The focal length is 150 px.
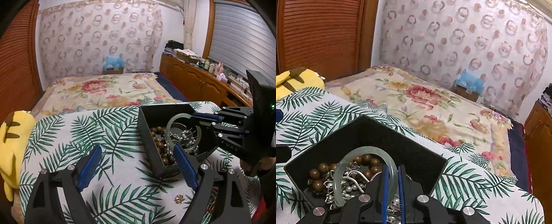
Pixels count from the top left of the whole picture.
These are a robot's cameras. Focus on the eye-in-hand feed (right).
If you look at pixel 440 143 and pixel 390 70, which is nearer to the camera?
pixel 440 143

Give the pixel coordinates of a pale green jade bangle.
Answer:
[368, 151]

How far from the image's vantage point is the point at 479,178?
0.675ft

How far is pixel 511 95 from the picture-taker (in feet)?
5.375

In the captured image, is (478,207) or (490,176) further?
(490,176)

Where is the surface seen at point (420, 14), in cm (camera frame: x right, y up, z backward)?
(13.7, 133.7, -168.3)

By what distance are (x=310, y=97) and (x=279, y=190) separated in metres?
0.257

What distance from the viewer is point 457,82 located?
1.860 meters

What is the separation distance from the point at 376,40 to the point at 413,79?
1212 millimetres

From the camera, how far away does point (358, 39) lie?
3.670ft

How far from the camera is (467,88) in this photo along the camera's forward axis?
68.99 inches

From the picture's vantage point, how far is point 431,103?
3.374ft

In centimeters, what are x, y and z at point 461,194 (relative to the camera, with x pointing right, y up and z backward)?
(7.2, -11.4, -18.0)

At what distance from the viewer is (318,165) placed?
0.457ft

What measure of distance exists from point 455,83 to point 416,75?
1.864 feet

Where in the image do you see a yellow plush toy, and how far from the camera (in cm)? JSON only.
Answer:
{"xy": [286, 82], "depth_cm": 47.4}

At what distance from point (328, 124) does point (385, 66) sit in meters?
1.224

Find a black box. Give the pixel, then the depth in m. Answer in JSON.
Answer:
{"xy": [337, 144], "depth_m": 0.163}

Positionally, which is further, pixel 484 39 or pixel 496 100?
pixel 496 100

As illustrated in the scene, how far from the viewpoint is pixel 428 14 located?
5.412 feet
